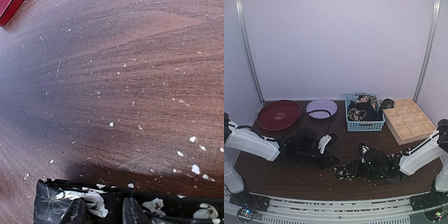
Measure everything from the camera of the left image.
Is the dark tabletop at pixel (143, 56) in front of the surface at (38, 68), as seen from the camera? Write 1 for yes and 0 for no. 1
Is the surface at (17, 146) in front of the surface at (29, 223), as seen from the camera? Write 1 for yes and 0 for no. 0
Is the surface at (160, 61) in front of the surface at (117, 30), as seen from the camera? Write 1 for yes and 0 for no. 1
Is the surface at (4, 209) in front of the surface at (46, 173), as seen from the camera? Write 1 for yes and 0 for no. 0
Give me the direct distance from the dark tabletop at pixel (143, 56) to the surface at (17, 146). 18.0 centimeters
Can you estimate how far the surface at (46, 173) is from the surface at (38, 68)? 12.1 centimeters
